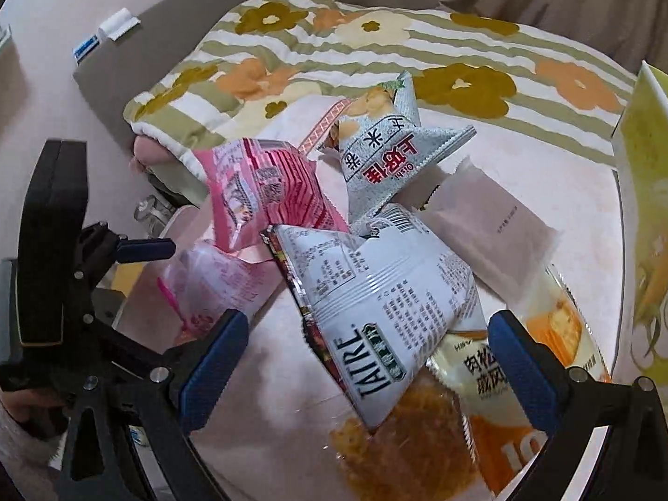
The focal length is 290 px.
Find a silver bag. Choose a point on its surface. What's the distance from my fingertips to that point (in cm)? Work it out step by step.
Where the fingertips would meet: pixel (368, 310), depth ≈ 12.9 cm
Silver bag: pixel (389, 301), depth ≈ 11.9 cm
Ahead = object depth - fingertip depth = 11.9 - 12.9 = -1.0 cm
Right of the fingertips ≈ 0.9 cm
Down from the fingertips ≈ -0.7 cm
Total distance = sqrt(ahead^2 + right^2 + down^2) = sqrt((-1.0)^2 + 0.9^2 + (-0.7)^2) = 1.5 cm
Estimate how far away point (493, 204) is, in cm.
18.9
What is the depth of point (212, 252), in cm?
17.9
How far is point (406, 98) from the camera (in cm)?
21.6
